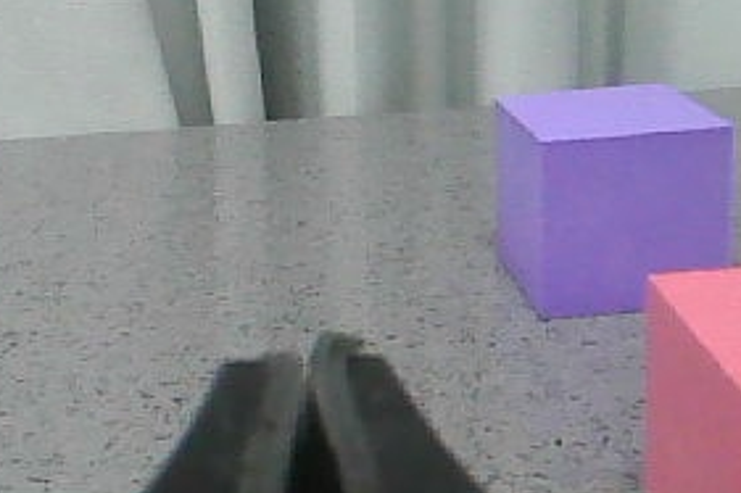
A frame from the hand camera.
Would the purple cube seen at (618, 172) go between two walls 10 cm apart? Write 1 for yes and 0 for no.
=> 1
